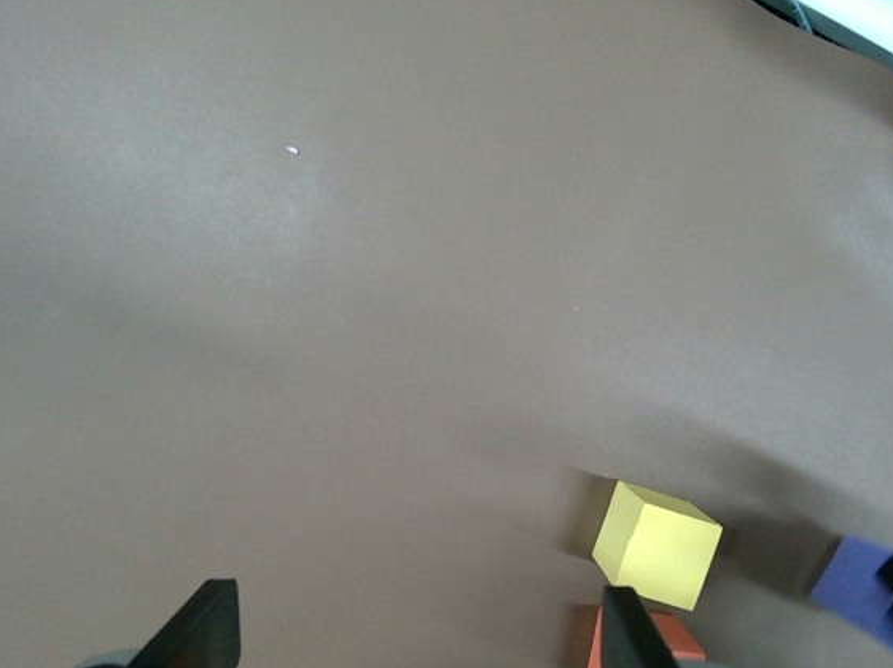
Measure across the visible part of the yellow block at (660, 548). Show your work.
Actual span ≈ 8.1 cm
Edge pixels: (600, 528), (710, 565)
Apparent span = √((710 - 600)² + (565 - 528)²) = 116 px
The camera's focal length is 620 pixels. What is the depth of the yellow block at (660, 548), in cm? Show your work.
Distance = focal length · actual span / apparent span = 620 · 8.1 / 116 = 43.3 cm
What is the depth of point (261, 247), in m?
0.444
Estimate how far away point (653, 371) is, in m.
0.468
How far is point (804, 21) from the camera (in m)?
0.442
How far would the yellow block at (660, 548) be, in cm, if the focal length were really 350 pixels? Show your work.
Distance = focal length · actual span / apparent span = 350 · 8.1 / 116 = 24.4 cm
